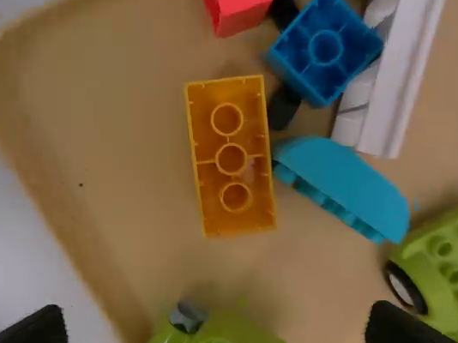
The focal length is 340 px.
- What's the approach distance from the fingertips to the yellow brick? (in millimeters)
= 71
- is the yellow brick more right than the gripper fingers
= Yes.
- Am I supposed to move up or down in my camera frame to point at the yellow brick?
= up
